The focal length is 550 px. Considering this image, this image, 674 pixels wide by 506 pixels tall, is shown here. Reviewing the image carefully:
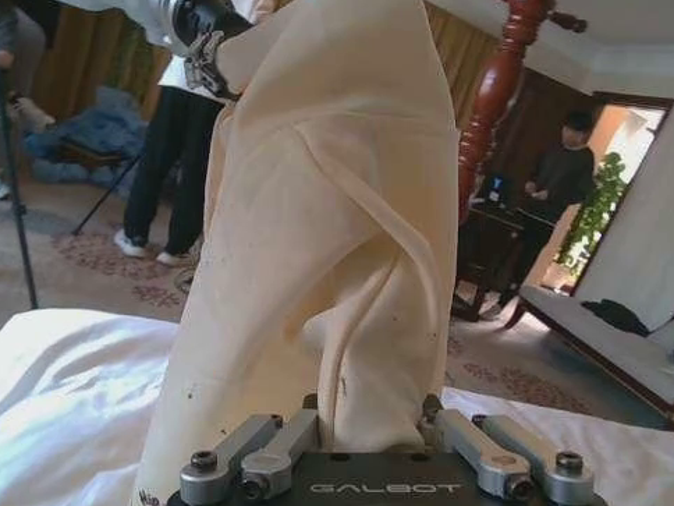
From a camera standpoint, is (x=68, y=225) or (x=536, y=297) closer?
(x=68, y=225)

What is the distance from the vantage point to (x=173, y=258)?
9.414 ft

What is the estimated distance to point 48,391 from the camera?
652mm

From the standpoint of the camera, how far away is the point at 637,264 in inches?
165.21

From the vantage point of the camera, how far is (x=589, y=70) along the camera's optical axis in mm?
5088

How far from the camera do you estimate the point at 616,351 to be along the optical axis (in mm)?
3274

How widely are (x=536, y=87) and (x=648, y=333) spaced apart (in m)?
2.377

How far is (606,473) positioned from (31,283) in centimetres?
166.3

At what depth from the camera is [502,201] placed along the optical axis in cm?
389.0

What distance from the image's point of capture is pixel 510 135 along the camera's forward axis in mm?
5022

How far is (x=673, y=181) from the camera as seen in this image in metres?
4.107

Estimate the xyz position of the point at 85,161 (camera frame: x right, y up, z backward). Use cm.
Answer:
(-170.1, 62.1, -371.9)

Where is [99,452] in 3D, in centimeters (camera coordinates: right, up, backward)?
(-25.6, -21.5, -57.6)

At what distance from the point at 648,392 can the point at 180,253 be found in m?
2.696

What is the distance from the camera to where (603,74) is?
5074mm

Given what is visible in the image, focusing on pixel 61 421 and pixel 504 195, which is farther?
pixel 504 195

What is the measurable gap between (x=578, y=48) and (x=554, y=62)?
252 millimetres

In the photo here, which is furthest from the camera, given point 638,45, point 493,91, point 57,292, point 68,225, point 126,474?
point 638,45

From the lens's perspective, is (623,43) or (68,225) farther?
(623,43)

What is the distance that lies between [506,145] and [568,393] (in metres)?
2.542

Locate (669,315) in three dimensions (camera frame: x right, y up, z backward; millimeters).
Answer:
(2363, -446, -3818)

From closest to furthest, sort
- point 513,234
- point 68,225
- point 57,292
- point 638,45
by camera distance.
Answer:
point 57,292 → point 68,225 → point 513,234 → point 638,45

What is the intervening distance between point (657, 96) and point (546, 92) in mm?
913
